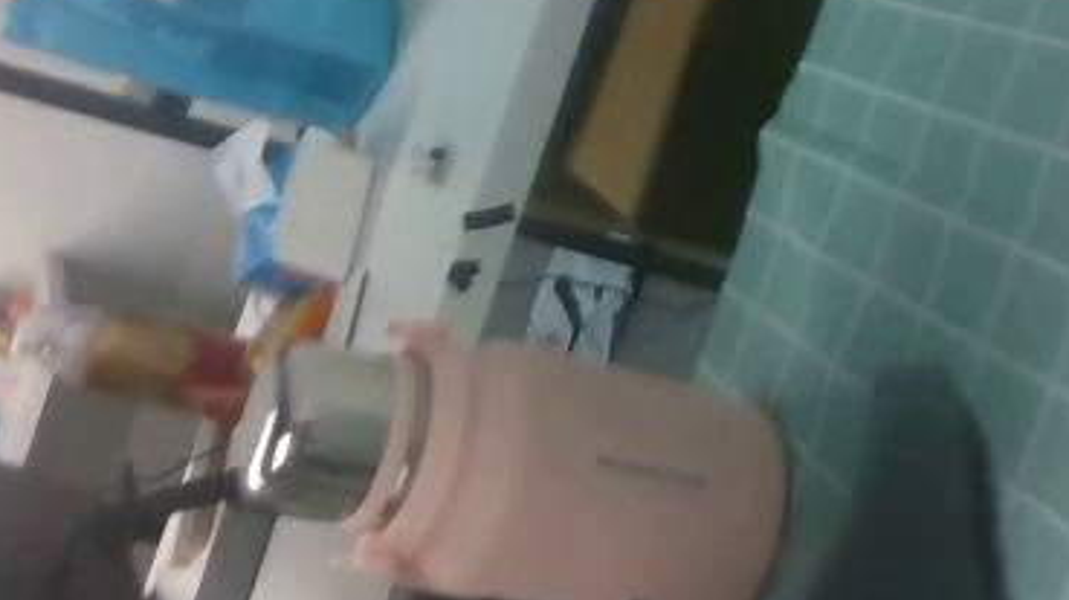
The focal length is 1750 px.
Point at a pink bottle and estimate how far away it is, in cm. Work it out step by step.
Position in the image: (557, 505)
Endpoints: (492, 597), (535, 349)
Size in pixels = sqrt((535 - 492)^2 + (597 - 349)^2) = 252 px
Physical size ≈ 10.8 cm
Depth = focal length * physical size / size in pixels = 1750 * 10.8 / 252 = 75.0 cm
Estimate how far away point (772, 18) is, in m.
2.038
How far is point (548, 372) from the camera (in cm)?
77.0
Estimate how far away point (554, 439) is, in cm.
74.4
